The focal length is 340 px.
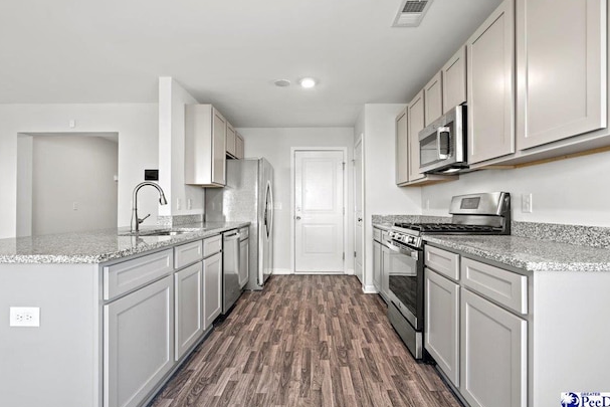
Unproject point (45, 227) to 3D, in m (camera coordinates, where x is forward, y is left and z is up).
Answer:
(5.23, 3.96, -0.37)

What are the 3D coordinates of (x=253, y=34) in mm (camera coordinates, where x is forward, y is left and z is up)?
(2485, 374, 1234)

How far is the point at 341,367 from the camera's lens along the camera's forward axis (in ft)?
7.37

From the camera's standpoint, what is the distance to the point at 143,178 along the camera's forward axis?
4280mm

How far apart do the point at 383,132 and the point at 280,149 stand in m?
1.81

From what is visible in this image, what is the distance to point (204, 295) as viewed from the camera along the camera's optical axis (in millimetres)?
2651

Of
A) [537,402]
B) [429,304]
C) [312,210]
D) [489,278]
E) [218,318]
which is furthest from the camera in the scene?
[312,210]

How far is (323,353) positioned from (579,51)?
2229mm

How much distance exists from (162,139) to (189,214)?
2.94 feet

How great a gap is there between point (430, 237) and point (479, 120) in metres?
0.80

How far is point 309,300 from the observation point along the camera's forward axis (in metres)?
3.84

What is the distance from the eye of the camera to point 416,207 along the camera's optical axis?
4143mm

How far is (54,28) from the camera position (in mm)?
2417

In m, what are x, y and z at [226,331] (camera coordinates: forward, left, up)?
(2.93, 0.67, -1.09)

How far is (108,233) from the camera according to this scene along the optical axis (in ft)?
7.90

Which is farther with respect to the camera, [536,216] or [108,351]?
[536,216]

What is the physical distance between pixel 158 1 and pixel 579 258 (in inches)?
99.5

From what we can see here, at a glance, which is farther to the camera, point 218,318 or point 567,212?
point 218,318

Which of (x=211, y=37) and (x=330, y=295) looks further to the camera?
(x=330, y=295)

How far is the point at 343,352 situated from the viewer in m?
2.48

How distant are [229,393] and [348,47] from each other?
2549 millimetres

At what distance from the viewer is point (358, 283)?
4.66 meters

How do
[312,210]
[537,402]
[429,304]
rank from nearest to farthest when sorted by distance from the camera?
[537,402], [429,304], [312,210]
